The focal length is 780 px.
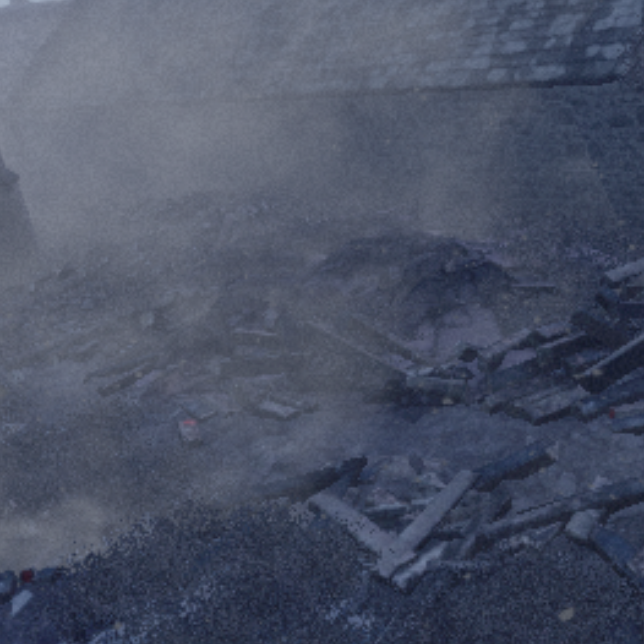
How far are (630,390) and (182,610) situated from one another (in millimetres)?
4943

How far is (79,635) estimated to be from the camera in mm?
7210

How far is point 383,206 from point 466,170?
3.31 meters

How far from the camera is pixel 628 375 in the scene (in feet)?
28.5

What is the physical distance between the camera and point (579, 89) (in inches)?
509

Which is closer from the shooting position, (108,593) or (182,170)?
(108,593)

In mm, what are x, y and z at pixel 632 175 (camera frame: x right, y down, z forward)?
(5359, -2536, 12654)

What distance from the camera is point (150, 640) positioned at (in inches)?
259

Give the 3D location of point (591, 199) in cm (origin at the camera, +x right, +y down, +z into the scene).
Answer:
(495, -225, 1362)

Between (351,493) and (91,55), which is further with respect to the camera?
(91,55)

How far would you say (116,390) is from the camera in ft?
38.9

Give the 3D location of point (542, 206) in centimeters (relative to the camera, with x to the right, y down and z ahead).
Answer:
(433, -227, 1470)

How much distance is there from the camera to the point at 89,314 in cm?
1503

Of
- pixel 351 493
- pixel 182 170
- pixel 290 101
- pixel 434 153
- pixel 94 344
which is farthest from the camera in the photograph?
pixel 182 170

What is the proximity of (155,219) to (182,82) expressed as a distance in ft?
24.1

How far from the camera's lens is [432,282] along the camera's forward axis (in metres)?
11.5

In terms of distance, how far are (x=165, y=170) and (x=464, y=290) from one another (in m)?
20.6

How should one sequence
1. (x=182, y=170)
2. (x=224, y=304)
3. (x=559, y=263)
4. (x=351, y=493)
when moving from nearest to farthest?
(x=351, y=493) → (x=559, y=263) → (x=224, y=304) → (x=182, y=170)

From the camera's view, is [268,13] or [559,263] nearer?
[559,263]

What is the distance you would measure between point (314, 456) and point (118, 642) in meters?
2.72

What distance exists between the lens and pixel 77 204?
24.9 metres

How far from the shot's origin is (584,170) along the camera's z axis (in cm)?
1350

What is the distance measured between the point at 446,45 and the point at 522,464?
11.2 meters
